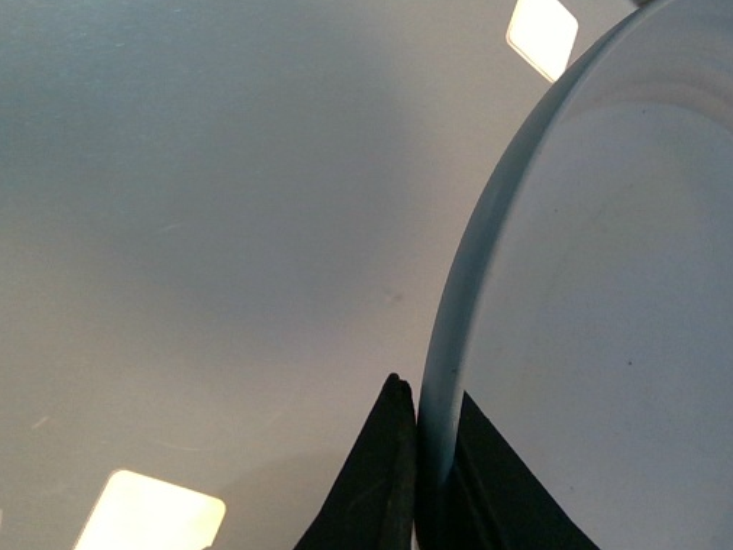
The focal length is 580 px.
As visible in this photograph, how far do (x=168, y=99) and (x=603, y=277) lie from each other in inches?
9.50

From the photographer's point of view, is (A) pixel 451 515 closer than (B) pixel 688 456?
Yes

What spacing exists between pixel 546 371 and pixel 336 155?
0.802ft

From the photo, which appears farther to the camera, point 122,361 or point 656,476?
point 122,361

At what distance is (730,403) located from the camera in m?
0.168

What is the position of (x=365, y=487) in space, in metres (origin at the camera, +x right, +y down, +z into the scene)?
(0.000, 0.027, 0.073)

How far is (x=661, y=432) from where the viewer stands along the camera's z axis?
15.2 centimetres

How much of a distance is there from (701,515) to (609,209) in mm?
97

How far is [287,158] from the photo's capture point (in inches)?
12.93

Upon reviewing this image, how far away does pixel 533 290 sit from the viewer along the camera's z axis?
0.126m

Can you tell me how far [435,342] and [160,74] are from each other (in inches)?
10.28

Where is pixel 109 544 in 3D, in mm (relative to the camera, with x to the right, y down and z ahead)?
(-117, 123, 263)

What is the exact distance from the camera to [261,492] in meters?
0.304

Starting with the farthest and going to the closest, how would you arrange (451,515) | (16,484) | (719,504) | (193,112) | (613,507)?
(193,112)
(16,484)
(719,504)
(613,507)
(451,515)

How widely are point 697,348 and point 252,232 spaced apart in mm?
220

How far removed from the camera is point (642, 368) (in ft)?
0.481

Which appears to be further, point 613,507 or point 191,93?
point 191,93

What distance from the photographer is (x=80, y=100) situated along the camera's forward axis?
272 millimetres

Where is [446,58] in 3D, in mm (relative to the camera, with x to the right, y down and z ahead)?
(57, -153, 406)

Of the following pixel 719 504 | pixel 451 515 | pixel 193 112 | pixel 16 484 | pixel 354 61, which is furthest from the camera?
pixel 354 61

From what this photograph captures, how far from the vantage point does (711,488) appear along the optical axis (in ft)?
0.546

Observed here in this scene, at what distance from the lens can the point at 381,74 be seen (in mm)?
373

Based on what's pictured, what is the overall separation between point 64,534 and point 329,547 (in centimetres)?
24.5
